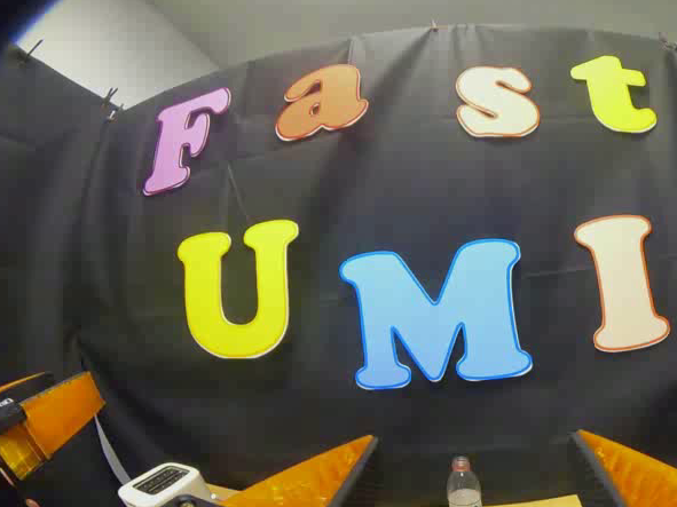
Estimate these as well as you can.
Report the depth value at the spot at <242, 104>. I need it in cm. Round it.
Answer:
95 centimeters
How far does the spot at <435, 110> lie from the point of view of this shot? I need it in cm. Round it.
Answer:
78 centimeters
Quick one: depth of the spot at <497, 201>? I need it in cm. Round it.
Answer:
69 centimeters
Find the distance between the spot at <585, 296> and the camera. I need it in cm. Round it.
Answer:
59 centimeters
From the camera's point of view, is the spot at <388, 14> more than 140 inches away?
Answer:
no
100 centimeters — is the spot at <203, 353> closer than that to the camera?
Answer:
yes
